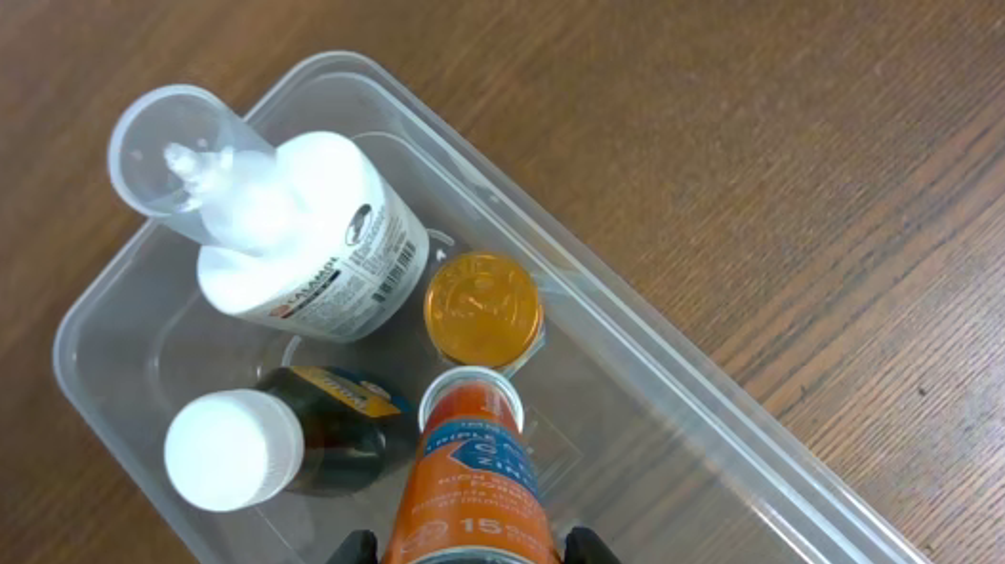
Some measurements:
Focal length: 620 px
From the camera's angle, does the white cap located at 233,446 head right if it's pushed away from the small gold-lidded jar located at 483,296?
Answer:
no
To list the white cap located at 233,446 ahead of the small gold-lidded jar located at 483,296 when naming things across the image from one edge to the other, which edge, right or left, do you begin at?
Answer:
left
